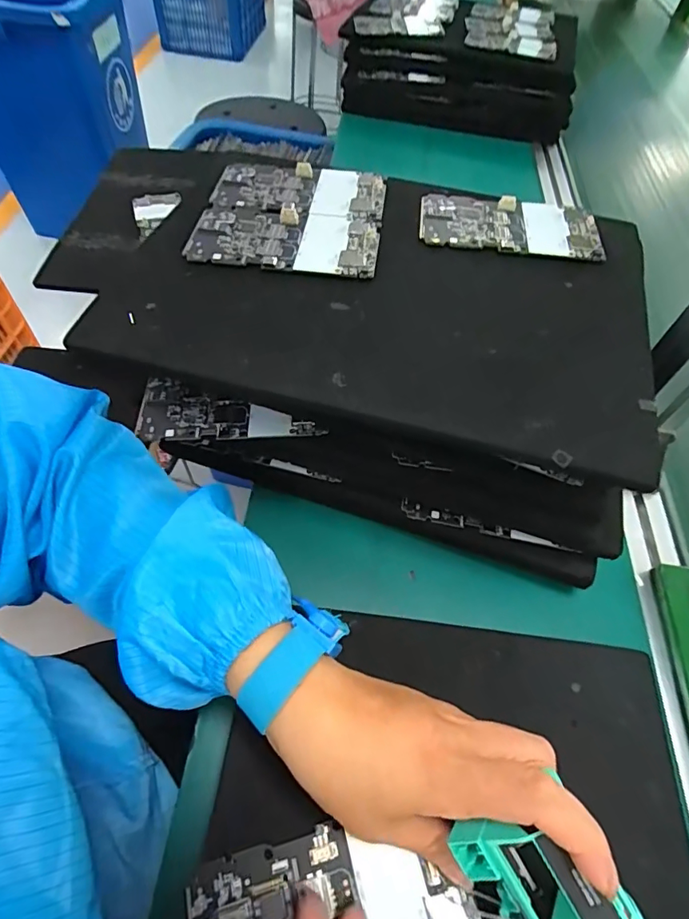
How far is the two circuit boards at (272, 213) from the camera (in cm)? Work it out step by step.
Opposite edges: (197, 220), (380, 239)
True span ≈ 13.6 cm
Span in pixels = √((380 - 197)² + (239 - 220)²) = 184 px
Focal length ≈ 480 px
Distance = focal length × true span / span in pixels = 480 × 13.6 / 184 = 35.5 cm
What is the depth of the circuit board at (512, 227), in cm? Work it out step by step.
Opposite edges: (419, 219), (600, 235)
True span ≈ 13.5 cm
Span in pixels = √((600 - 419)² + (235 - 219)²) = 182 px
Distance = focal length × true span / span in pixels = 480 × 13.5 / 182 = 35.6 cm
